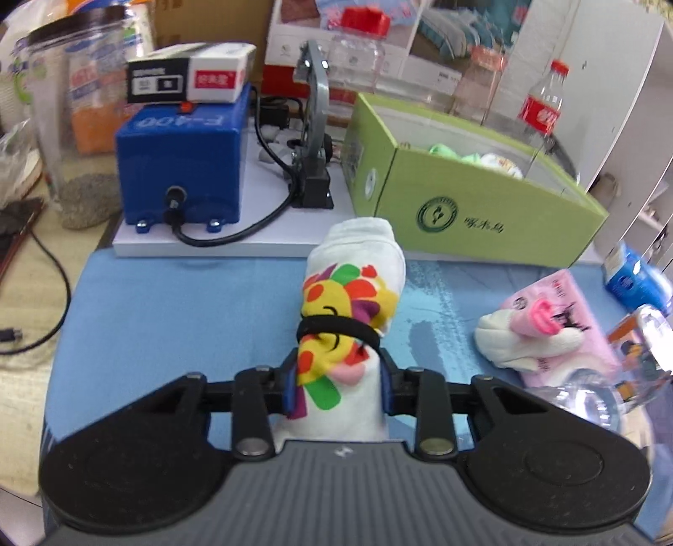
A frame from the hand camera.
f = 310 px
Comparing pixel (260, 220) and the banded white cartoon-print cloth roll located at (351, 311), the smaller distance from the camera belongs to the banded white cartoon-print cloth roll located at (351, 311).
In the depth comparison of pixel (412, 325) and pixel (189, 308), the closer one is pixel (189, 308).
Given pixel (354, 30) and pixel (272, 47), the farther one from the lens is pixel (272, 47).
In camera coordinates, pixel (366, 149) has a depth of 25.9 cm.
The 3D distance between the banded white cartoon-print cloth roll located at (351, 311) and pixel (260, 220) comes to 15.3 cm.
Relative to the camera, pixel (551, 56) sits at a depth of 40.7 cm.
